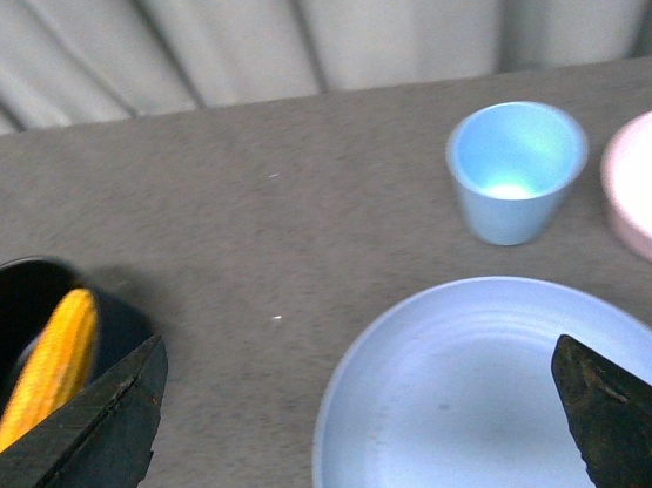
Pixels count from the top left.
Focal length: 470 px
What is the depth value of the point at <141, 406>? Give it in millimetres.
85

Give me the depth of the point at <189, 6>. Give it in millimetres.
389

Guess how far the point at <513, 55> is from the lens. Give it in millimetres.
439

